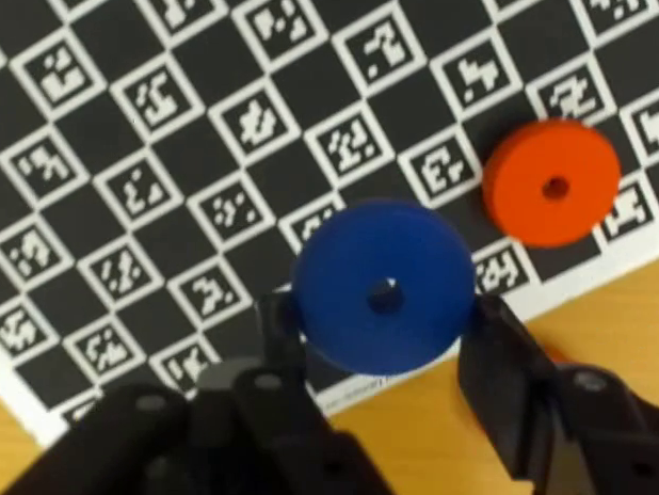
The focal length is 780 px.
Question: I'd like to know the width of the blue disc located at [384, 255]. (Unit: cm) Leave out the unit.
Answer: 3.8

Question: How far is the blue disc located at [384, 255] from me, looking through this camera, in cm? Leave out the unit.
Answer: 16.1

